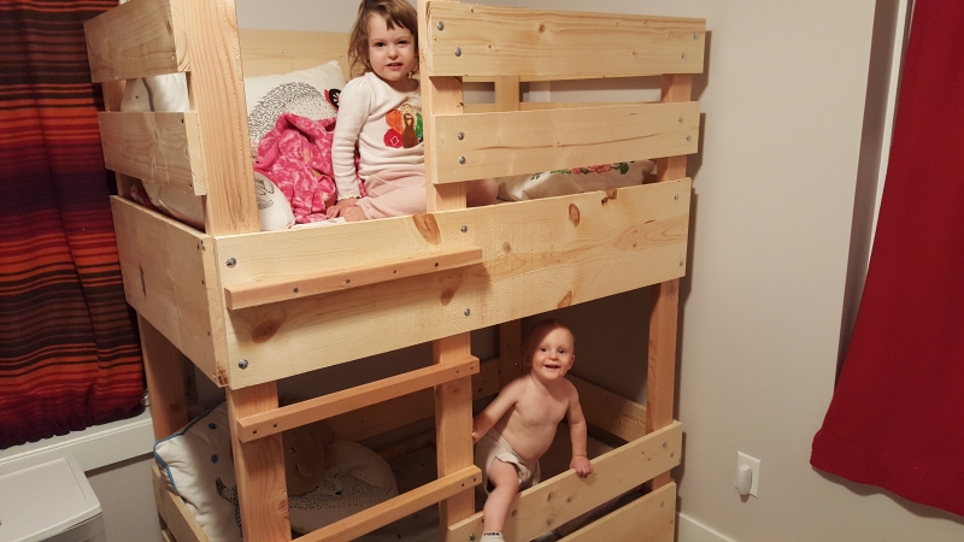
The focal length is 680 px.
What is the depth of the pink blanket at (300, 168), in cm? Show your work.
Edges: (296, 114), (296, 223)
Real span ≈ 23.5 cm
Span in pixels = 223 − 114 = 109 px
Distance from the camera = focal length × real span / span in pixels = 680 × 23.5 / 109 = 146.6 cm
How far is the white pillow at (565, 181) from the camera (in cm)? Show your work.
Edges: (498, 191), (652, 171)
Real span ≈ 33.6 cm
Span in pixels = √((652 − 498)² + (191 − 171)²) = 155 px
Distance from the camera = focal length × real span / span in pixels = 680 × 33.6 / 155 = 147.4 cm
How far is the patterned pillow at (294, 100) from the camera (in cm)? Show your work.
Edges: (246, 104), (344, 85)
Real span ≈ 24.1 cm
Span in pixels = √((344 − 246)² + (104 − 85)²) = 100 px
Distance from the camera = focal length × real span / span in pixels = 680 × 24.1 / 100 = 163.9 cm
